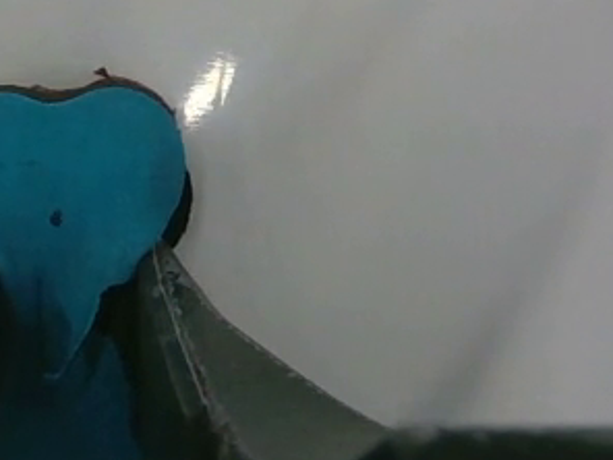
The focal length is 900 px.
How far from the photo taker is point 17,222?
0.410 ft

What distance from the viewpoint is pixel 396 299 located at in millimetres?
155

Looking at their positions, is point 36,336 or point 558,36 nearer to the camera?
point 36,336

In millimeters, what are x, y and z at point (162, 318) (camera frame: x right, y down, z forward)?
(-18, 11, 111)

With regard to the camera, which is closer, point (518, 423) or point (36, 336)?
point (36, 336)

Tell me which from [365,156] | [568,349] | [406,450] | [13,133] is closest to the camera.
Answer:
[406,450]

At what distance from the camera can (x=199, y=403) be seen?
0.283 feet

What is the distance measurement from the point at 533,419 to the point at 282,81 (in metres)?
0.07

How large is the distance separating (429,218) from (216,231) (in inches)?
1.33

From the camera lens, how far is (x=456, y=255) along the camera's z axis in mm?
155

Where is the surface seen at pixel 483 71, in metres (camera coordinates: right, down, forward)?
(0.026, -0.024, 0.145)

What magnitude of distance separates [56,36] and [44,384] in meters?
0.05

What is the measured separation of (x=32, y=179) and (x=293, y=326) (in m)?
0.05

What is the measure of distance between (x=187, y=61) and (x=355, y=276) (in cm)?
4.5

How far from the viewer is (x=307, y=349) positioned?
0.507 ft

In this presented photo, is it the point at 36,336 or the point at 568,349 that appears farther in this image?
the point at 568,349

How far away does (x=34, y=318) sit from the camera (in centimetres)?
12.6

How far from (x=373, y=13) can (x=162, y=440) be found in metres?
0.07

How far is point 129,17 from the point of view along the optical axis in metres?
0.13

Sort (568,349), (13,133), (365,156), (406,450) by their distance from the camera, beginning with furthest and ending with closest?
(568,349) > (365,156) > (13,133) > (406,450)

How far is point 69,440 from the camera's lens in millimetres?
128

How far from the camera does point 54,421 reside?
0.417 ft

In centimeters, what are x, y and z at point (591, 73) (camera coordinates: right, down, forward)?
(4.2, -2.4, 14.9)
